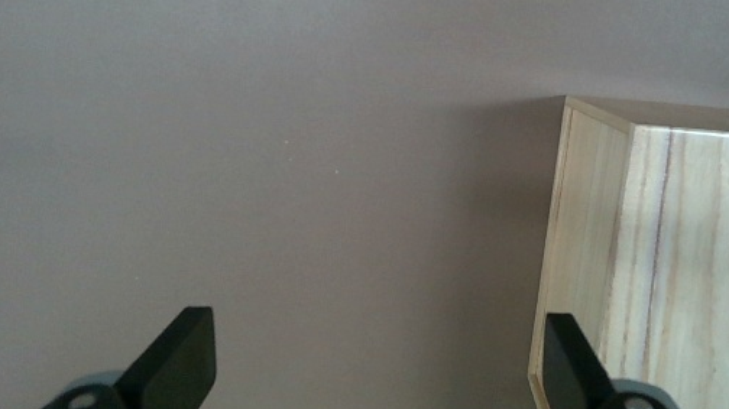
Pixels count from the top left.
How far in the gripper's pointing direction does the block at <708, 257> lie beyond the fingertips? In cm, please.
Roughly 26.5 centimeters.
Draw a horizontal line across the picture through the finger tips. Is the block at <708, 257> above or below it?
Above.
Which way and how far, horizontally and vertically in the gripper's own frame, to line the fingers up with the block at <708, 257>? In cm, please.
23.8 centimeters to the right, 5.8 centimeters down.
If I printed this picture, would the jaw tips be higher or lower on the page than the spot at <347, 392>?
Higher.
